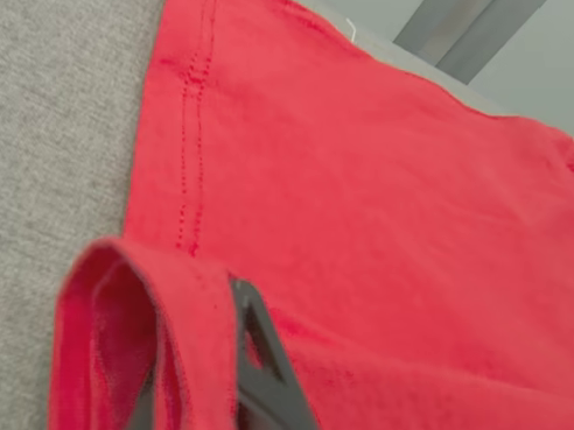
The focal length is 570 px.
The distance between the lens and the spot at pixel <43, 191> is 12 centimeters.
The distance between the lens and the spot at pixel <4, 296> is 10 centimeters.
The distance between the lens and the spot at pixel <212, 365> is 8 centimeters.
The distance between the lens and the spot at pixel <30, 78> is 14 centimeters.
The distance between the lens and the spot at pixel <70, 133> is 13 centimeters.
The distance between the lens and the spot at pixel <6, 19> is 15 centimeters.
